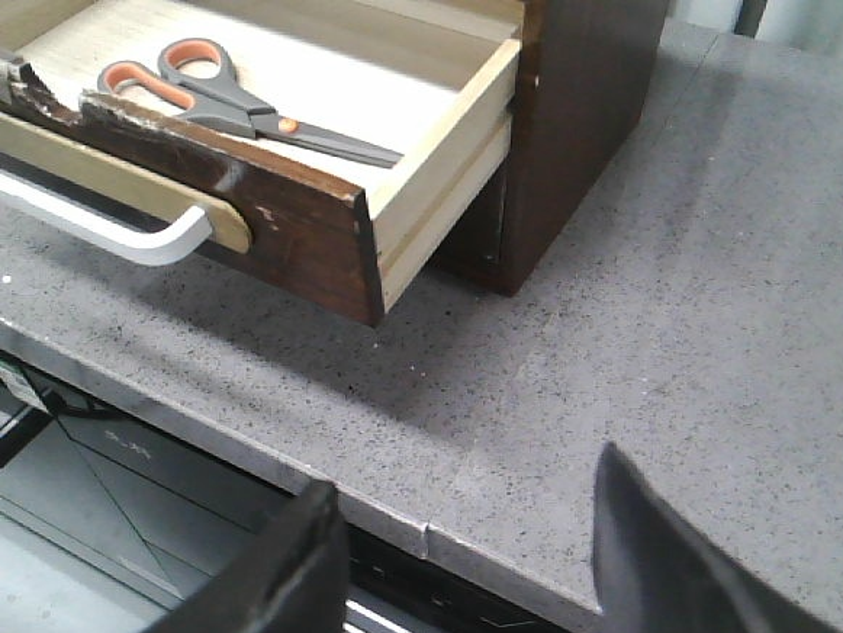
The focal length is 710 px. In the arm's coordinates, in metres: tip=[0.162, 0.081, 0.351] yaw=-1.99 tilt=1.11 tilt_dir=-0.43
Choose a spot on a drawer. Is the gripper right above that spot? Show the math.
Drawer: at (408, 76)
Going straight down, the gripper lands: below the picture
Offset right in the picture ~ -0.033 m
Offset up in the picture ~ 0.347 m
Picture right, in the arm's axes = (cos(yaw), sin(yaw)) = (cos(-1.99), sin(-1.99)) = (-0.407, -0.913)
Picture up, in the arm's axes = (-sin(yaw), cos(yaw)) = (0.913, -0.407)
Move = offset right * picture right + offset up * picture up = -0.033 * (-0.407, -0.913) + 0.347 * (0.913, -0.407) = (0.330, -0.111) m
Goal = tip + move = (0.162, 0.081) + (0.330, -0.111) = (0.492, -0.030) m
Length of the move = sqrt(0.330**2 + (-0.111)**2) = 0.348 m
Lined up (within 0.02 m)? 0.348 >= 0.02, so no
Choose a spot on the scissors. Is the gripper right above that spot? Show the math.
Scissors: at (214, 102)
Going straight down, the gripper lands: below the picture
Offset right in the picture ~ -0.137 m
Offset up in the picture ~ 0.307 m
Picture right, in the arm's axes = (cos(yaw), sin(yaw)) = (cos(-1.99), sin(-1.99)) = (-0.407, -0.913)
Picture up, in the arm's axes = (-sin(yaw), cos(yaw)) = (0.913, -0.407)
Move = offset right * picture right + offset up * picture up = -0.137 * (-0.407, -0.913) + 0.307 * (0.913, -0.407) = (0.336, 0.000) m
Goal = tip + move = (0.162, 0.081) + (0.336, 0.000) = (0.498, 0.081) m
Length of the move = sqrt(0.336**2 + 0.000**2) = 0.336 m
Lined up (within 0.02 m)? 0.336 >= 0.02, so no
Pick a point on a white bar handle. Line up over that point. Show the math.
White bar handle: at (163, 247)
Going straight down, the gripper lands: below the picture
Offset right in the picture ~ -0.127 m
Offset up in the picture ~ 0.177 m
Picture right, in the arm's axes = (cos(yaw), sin(yaw)) = (cos(-1.99), sin(-1.99)) = (-0.407, -0.913)
Picture up, in the arm's axes = (-sin(yaw), cos(yaw)) = (0.913, -0.407)
Move = offset right * picture right + offset up * picture up = -0.127 * (-0.407, -0.913) + 0.177 * (0.913, -0.407) = (0.213, 0.044) m
Goal = tip + move = (0.162, 0.081) + (0.213, 0.044) = (0.375, 0.125) m
Length of the move = sqrt(0.213**2 + 0.044**2) = 0.217 m
Already lined up (within 0.02 m)? 0.217 >= 0.02, so no
